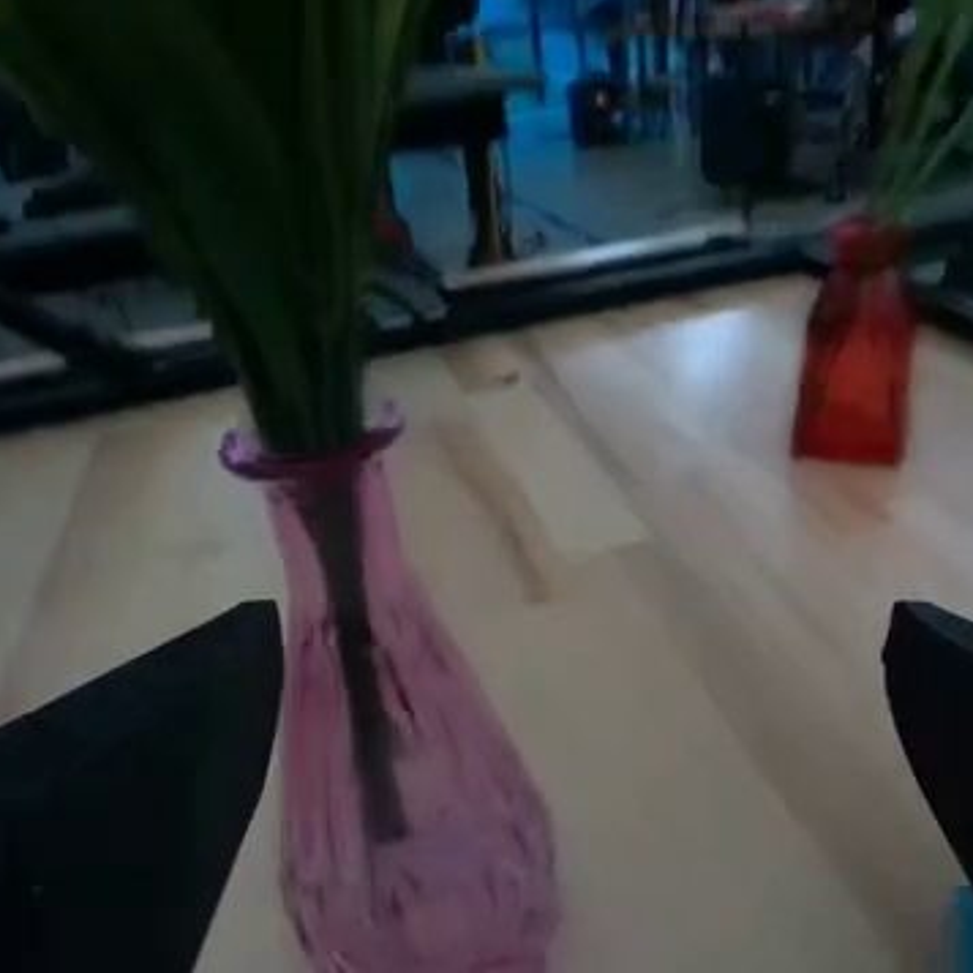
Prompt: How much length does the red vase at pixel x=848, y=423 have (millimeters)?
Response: 108 millimeters

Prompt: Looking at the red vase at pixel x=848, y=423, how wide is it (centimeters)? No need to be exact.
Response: 5 centimeters

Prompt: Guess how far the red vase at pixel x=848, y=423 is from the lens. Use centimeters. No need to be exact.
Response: 41 centimeters

